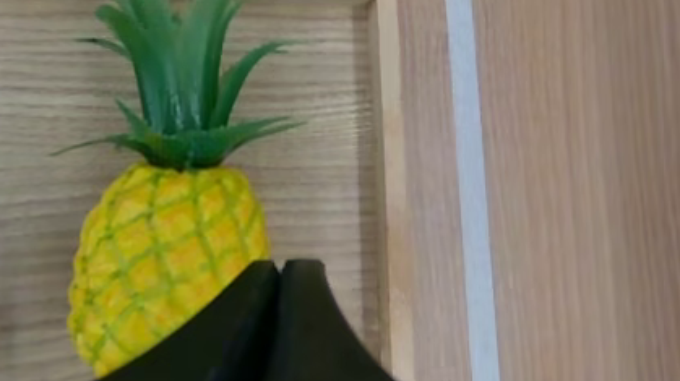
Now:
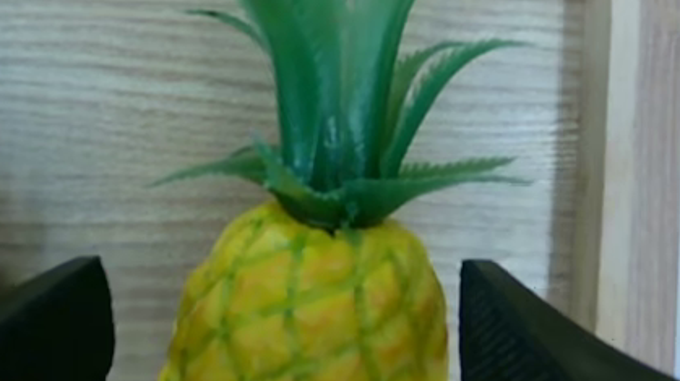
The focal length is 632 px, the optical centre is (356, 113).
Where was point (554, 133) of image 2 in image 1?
[354, 112]
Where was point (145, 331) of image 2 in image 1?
[59, 280]
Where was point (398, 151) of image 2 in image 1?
[223, 114]
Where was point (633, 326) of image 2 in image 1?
[431, 249]
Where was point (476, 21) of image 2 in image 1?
[291, 37]
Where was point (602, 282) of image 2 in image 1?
[389, 208]
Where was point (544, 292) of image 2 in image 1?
[356, 225]
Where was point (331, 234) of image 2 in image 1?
[179, 171]
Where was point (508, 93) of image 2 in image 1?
[319, 86]
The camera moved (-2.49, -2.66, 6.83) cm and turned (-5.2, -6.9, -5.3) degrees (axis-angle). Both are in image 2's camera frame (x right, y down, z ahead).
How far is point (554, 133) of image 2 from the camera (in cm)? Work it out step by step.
Match in image 1: (354, 112)
Lens distortion: small
Without the rotation = (354, 112) rotated by (5.2, 6.9, 5.3) degrees = (433, 58)
Disparity in x = 433 - 554 = -121 px
Pixels from centre = 433 - 356 = 77 px
Depth = (focal length * move right - pixels from centre * move ahead) / disparity = (632 * (-2.49) - 77 * 6.83) / (-121) = (-1573.68 - 525.91) / (-121) = -2099.59 / (-121) = 17.4 cm
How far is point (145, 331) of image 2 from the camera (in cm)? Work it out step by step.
Match in image 1: (59, 280)
Lens distortion: small
Without the rotation = (59, 280) rotated by (5.2, 6.9, 5.3) degrees = (141, 191)
Disparity in y = 191 - 331 = -140 px
Pixels from centre = 191 - 113 = 78 px
Depth = (focal length * move down - pixels from centre * move ahead) / disparity = (632 * (-2.66) - 78 * 6.83) / (-140) = (-1681.12 - 532.74) / (-140) = -2213.86 / (-140) = 15.8 cm
